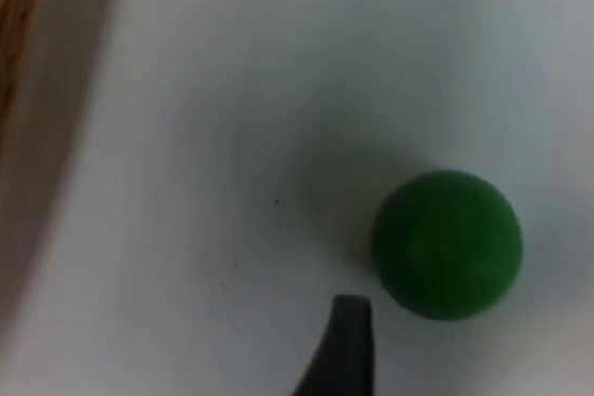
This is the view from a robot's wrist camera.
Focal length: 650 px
Query: Is the green ball narrow enough for fingers limited to a 9 cm opening?
A) No
B) Yes
Result: B
Query: Which way does the green ball need to move, left or right, to be horizontally centred in the photo?
A) right
B) left
Result: B
